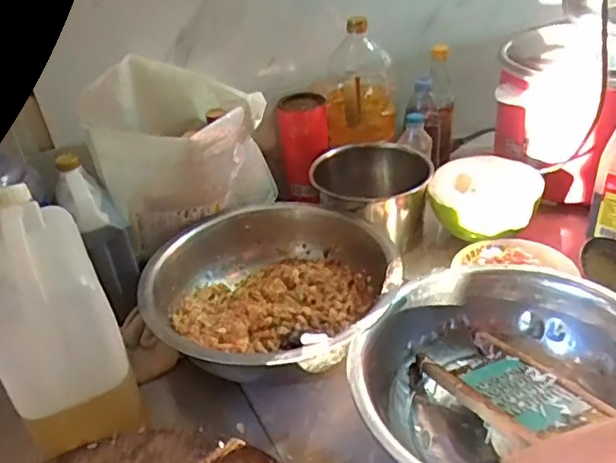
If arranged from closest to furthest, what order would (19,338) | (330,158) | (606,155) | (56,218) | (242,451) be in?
1. (19,338)
2. (242,451)
3. (56,218)
4. (606,155)
5. (330,158)

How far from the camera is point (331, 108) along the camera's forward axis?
1059mm

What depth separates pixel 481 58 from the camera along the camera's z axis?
3.903 ft

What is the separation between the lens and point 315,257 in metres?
0.944

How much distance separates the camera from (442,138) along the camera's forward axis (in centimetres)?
119.2

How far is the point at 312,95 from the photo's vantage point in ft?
3.463

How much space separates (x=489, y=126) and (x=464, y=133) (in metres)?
0.060

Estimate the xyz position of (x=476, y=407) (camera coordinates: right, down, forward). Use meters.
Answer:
(0.178, 0.186, 0.619)

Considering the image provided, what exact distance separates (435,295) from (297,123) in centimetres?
44.1

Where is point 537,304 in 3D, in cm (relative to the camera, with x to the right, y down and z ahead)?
(29.0, 9.3, 74.0)

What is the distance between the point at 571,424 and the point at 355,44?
0.679m

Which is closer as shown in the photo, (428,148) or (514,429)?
(514,429)

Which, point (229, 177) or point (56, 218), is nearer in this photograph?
point (56, 218)

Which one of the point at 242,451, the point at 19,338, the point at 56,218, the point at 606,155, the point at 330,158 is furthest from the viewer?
the point at 330,158

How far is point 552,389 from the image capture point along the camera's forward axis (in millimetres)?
609

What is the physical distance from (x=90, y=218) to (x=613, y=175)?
0.734m

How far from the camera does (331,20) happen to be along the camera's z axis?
4.164 ft

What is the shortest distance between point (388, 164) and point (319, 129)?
13.8 centimetres

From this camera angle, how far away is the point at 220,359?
661 mm

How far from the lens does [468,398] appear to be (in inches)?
24.94

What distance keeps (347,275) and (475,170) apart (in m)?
0.285

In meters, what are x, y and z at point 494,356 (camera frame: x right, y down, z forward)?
(0.221, 0.148, 0.692)

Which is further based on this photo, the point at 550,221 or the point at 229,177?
the point at 550,221
